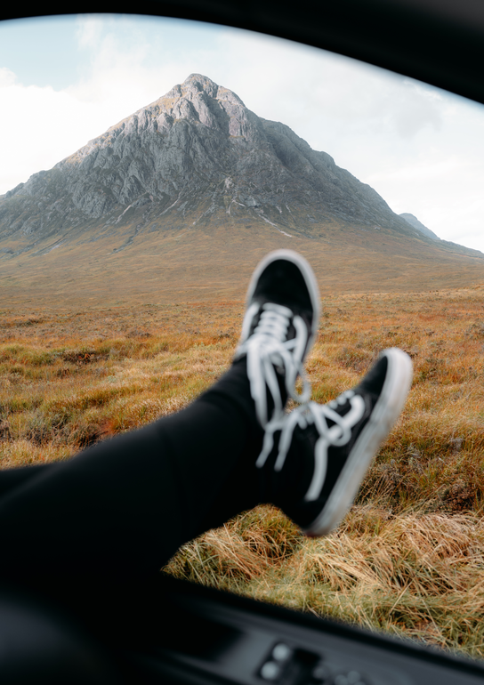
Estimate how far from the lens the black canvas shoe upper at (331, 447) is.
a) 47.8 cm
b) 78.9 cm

a

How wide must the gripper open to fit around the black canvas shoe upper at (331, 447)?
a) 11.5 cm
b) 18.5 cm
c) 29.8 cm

a

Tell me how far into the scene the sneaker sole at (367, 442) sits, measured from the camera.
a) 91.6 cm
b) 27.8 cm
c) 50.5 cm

c

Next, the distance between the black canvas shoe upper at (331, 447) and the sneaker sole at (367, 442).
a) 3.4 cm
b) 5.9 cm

b

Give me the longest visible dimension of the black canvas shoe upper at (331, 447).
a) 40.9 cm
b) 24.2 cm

b

